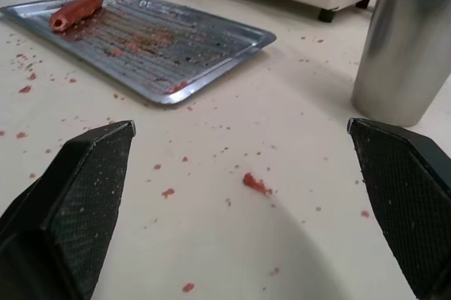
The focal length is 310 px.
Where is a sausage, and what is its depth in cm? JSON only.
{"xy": [76, 10], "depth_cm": 30.6}
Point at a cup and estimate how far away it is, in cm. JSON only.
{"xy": [410, 49], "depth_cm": 18.0}
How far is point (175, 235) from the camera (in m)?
0.124
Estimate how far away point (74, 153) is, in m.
0.071
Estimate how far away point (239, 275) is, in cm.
11.1
